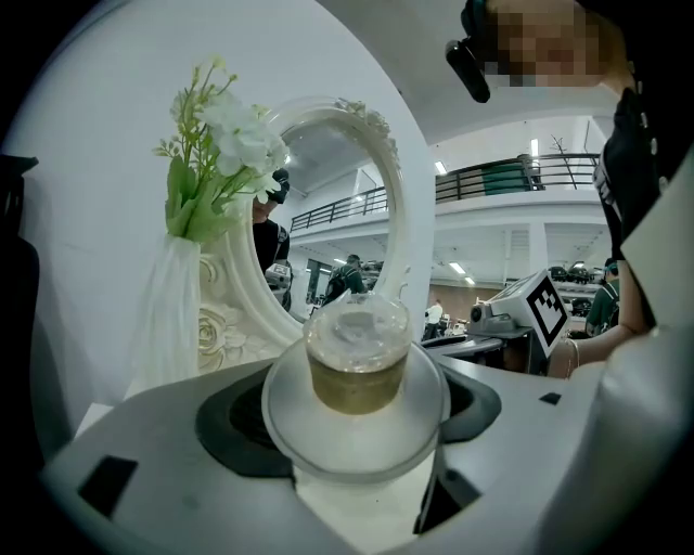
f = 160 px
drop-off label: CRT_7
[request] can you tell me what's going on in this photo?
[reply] a wide-angle gripper view shows a small clear cup on a pale dish, with a framed mirror, white flowers and a person nearby in a large indoor space with a railed balcony.
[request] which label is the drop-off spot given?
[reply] the drop-off label is CRT_7.
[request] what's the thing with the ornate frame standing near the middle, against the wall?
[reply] it's an oval mirror with a pale decorative frame.
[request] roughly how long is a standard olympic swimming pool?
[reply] 50 metres
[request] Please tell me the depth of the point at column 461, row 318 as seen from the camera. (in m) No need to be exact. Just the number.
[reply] 5.3
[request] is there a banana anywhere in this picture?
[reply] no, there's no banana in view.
